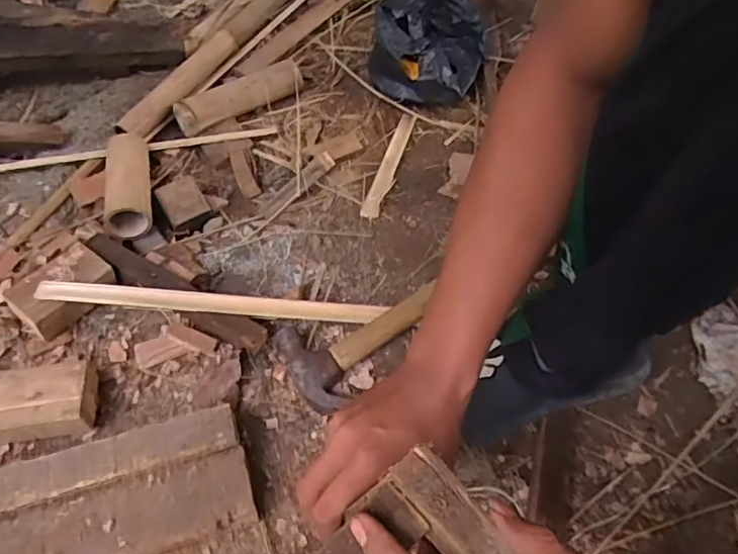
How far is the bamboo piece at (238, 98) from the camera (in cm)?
81.4
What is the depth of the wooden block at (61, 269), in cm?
62.4
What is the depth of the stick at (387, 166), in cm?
78.9
